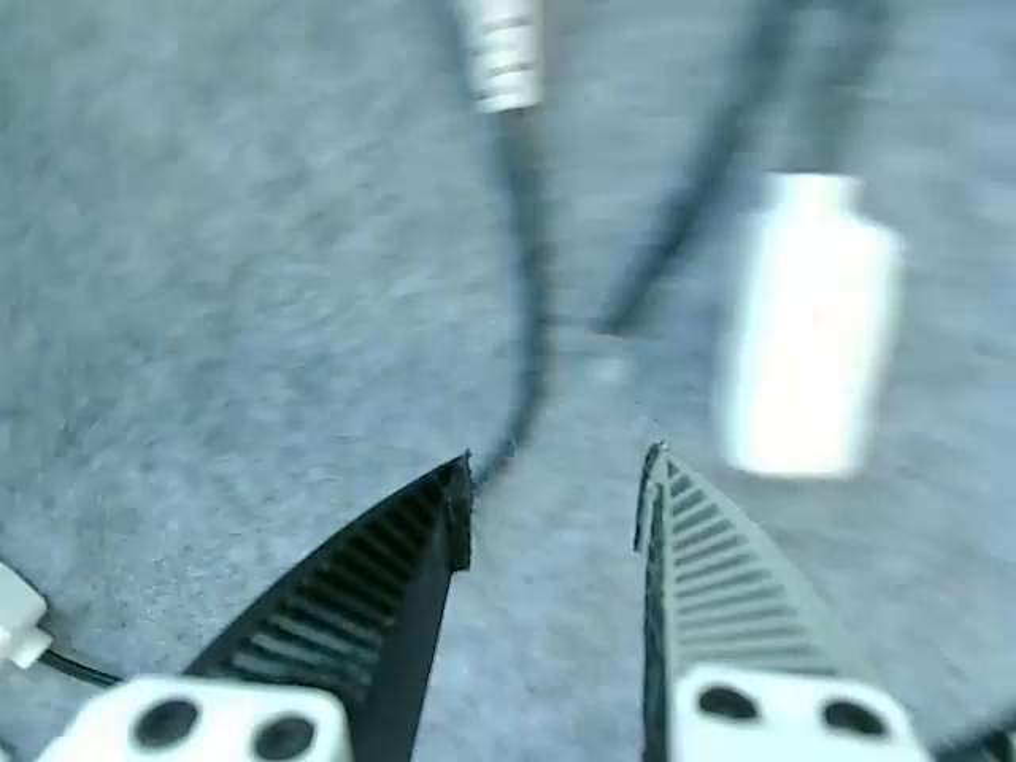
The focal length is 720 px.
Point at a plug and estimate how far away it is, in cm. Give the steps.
Location: (499, 48)
Edges: (469, 56), (542, 56)
Apparent span = 542 - 469 = 73 px
Physical span ~ 1.5 cm
Distance = focal length * physical span / apparent span = 720 * 1.5 / 73 = 14.8 cm
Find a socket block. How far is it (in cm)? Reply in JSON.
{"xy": [804, 326], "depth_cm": 15.1}
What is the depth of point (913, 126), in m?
0.139
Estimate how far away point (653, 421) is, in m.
0.170
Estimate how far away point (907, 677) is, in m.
0.190
